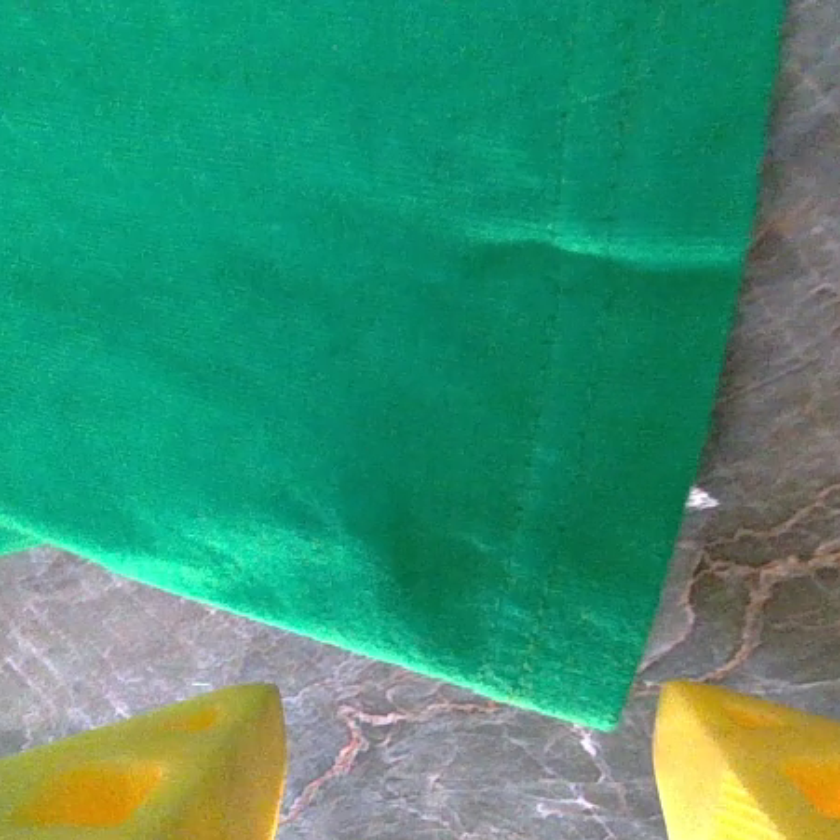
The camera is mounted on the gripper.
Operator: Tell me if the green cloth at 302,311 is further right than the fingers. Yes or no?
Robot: No.
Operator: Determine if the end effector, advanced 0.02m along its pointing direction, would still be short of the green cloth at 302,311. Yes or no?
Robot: Yes.
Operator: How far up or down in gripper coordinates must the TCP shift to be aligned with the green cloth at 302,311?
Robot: Up by 0.044m.
